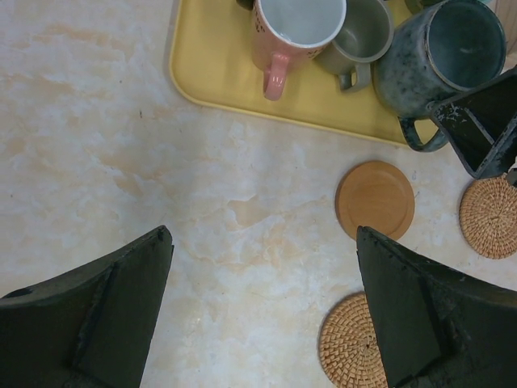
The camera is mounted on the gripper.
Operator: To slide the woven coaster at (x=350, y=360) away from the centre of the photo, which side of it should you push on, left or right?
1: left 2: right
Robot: 1
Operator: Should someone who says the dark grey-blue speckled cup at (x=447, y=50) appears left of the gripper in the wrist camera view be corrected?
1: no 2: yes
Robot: 2
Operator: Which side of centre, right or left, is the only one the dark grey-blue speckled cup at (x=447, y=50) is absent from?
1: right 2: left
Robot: 2
